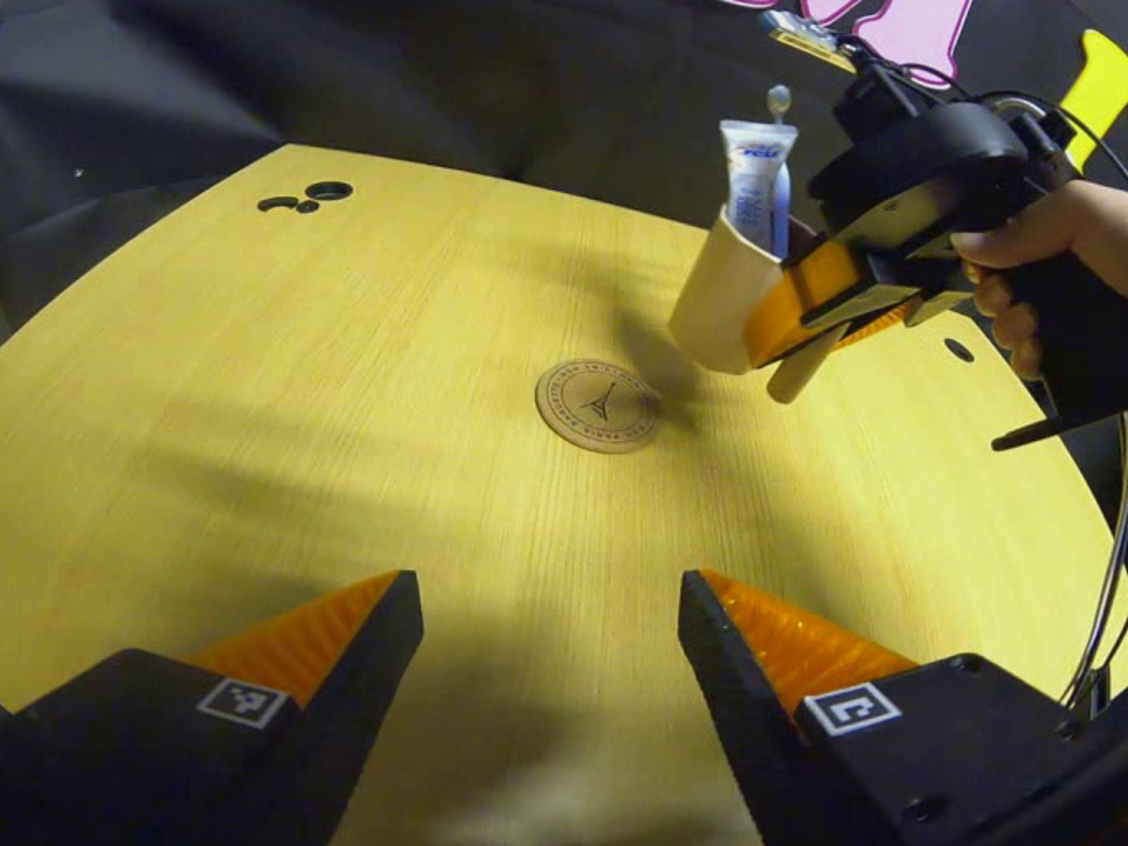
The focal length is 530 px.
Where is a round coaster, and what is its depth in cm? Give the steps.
Position in the image: (598, 405)
Endpoints: (536, 391), (659, 421)
Span in the image = √((659 − 536)² + (421 − 391)²) = 127 px
Actual span ≈ 9.2 cm
Distance = focal length × actual span / span in the image = 530 × 9.2 / 127 = 38.4 cm
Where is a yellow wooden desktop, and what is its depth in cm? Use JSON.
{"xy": [296, 405], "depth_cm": 30.0}
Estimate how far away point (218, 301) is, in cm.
34.9
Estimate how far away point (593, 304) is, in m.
0.470
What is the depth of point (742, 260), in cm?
27.7
